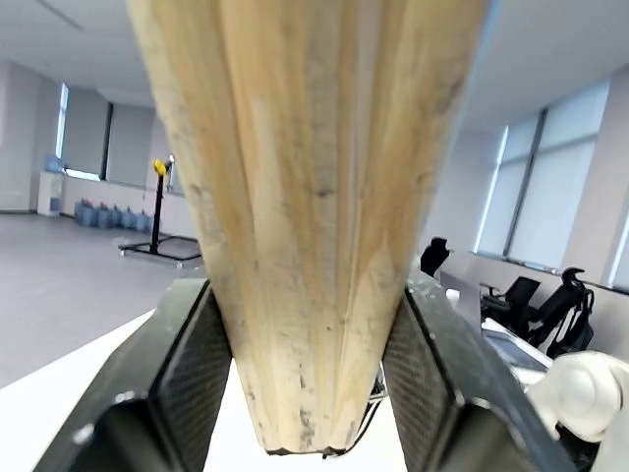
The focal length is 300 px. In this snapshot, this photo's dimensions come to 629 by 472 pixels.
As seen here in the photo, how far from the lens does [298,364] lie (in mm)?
80

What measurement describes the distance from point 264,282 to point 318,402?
51 mm

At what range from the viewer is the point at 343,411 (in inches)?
3.85

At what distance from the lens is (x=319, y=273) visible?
63 mm

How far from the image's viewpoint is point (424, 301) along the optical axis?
0.215 feet

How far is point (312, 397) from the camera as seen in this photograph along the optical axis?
0.091 m

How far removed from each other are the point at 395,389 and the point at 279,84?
6.9 centimetres

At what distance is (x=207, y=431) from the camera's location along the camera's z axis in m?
0.071

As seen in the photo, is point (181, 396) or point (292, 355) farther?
point (292, 355)

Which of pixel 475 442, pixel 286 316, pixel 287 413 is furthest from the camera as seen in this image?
pixel 287 413

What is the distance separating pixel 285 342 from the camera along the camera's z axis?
0.247ft

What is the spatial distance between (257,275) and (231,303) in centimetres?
1.1

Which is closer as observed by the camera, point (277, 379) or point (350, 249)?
point (350, 249)

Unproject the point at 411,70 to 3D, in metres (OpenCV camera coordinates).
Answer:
(0.014, -0.026, 0.044)

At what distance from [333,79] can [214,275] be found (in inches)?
1.78

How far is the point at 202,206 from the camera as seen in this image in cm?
5.6

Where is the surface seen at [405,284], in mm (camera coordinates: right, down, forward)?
(21, 8, 68)

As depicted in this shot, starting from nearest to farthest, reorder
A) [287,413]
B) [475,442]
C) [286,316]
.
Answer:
[475,442] < [286,316] < [287,413]

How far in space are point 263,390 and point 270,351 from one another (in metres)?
0.021

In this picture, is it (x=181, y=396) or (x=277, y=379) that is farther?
(x=277, y=379)

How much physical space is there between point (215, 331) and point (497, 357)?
58 millimetres

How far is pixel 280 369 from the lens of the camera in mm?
82

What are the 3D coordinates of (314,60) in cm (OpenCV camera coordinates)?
(0.0, -2.7, 4.2)
